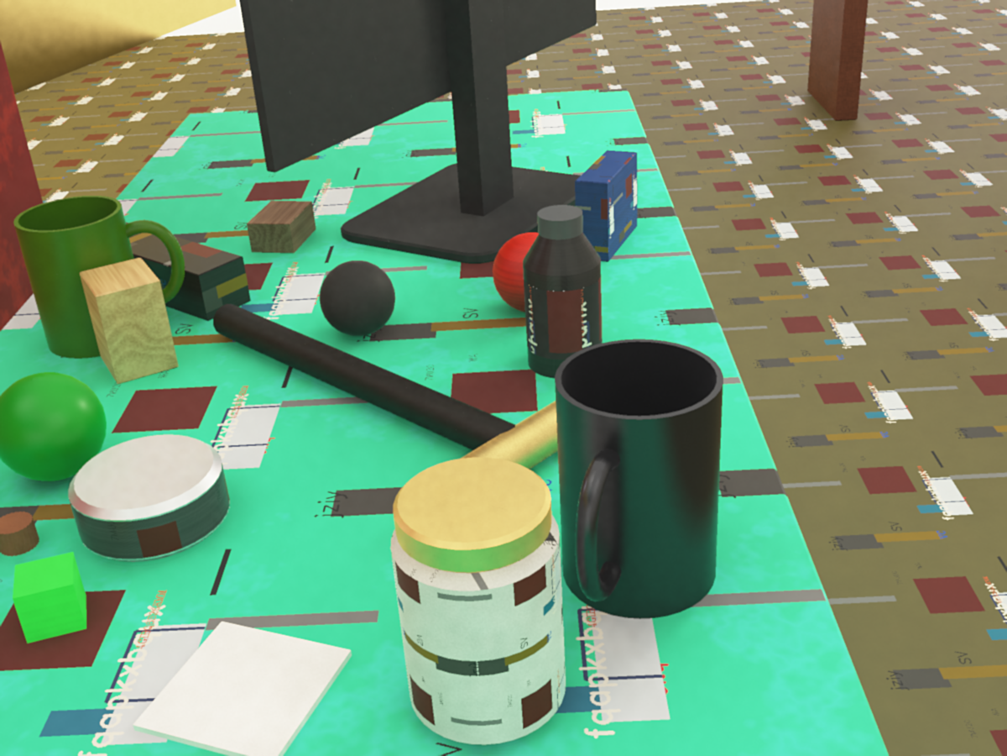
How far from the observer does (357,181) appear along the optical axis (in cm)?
118.7

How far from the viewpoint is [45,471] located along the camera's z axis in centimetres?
67.9

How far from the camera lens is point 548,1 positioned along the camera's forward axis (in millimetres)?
1120

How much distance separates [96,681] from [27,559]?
123mm

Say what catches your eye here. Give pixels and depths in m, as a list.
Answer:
- hammer (396, 391): 0.735 m
- block (129, 319): 0.799 m

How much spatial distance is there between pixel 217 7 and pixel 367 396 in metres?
5.224

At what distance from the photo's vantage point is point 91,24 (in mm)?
4638

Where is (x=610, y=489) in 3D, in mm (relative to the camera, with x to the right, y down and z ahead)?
(50, 52, 530)

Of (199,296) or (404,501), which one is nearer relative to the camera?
(404,501)

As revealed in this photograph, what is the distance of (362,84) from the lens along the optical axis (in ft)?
2.939

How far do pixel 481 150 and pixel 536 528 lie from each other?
0.623 m

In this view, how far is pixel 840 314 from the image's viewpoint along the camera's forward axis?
223.8cm

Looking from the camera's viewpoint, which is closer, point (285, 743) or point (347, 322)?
point (285, 743)

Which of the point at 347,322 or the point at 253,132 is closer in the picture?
the point at 347,322

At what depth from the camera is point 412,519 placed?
0.459 metres

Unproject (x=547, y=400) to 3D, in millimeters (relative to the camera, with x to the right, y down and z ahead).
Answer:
(29, 15, 759)

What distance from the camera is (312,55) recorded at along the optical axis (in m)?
0.839

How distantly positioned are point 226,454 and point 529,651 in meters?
0.319
